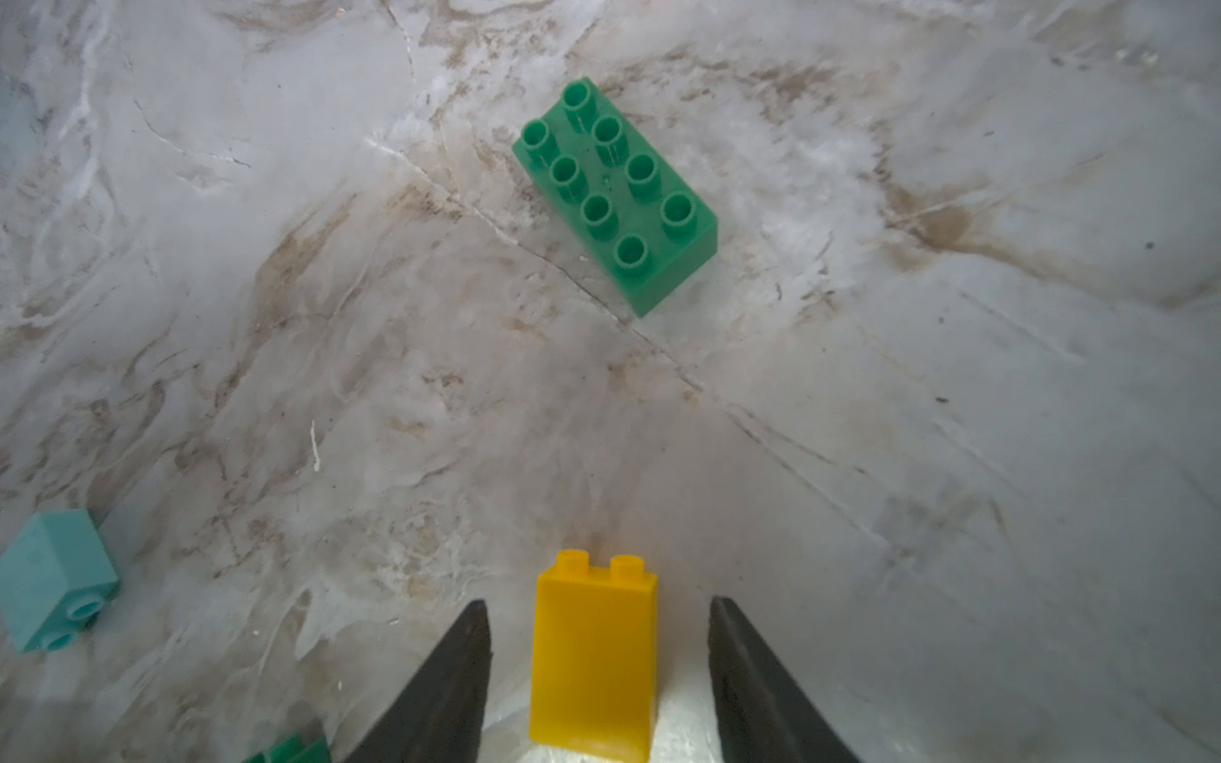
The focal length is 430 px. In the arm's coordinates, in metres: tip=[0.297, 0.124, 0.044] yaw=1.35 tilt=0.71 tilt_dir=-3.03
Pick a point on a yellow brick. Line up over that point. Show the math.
Yellow brick: pixel (595, 661)
Going straight down, the gripper lands at: (621, 602)
Gap right in the picture ≈ -0.007 m
Gap up in the picture ≈ -0.014 m
Picture right, in the arm's axes = (cos(yaw), sin(yaw)) = (cos(1.35), sin(1.35)) = (0.219, 0.976)
Picture up, in the arm's axes = (-sin(yaw), cos(yaw)) = (-0.976, 0.219)
Move = gap right · picture right + gap up · picture up = -0.007 · (0.219, 0.976) + (-0.014) · (-0.976, 0.219) = (0.012, -0.010) m
Goal = tip + move = (0.297, 0.124) + (0.012, -0.010) = (0.309, 0.114) m
Distance to move = √(0.012² + (-0.010)²) = 0.016 m
Lined up to begin with (within 0.02 m)? 0.016 < 0.02, so yes
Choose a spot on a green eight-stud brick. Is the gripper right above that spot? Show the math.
Green eight-stud brick: pixel (618, 192)
Going straight down, the gripper lands at: (621, 602)
Gap right in the picture ≈ 0.001 m
Gap up in the picture ≈ 0.105 m
Picture right, in the arm's axes = (cos(yaw), sin(yaw)) = (cos(1.35), sin(1.35)) = (0.219, 0.976)
Picture up, in the arm's axes = (-sin(yaw), cos(yaw)) = (-0.976, 0.219)
Move = gap right · picture right + gap up · picture up = 0.001 · (0.219, 0.976) + 0.105 · (-0.976, 0.219) = (-0.102, 0.024) m
Goal = tip + move = (0.297, 0.124) + (-0.102, 0.024) = (0.195, 0.148) m
Distance to move = √((-0.102)² + 0.024²) = 0.105 m
Lined up (within 0.02 m)? 0.105 ≥ 0.02, so no
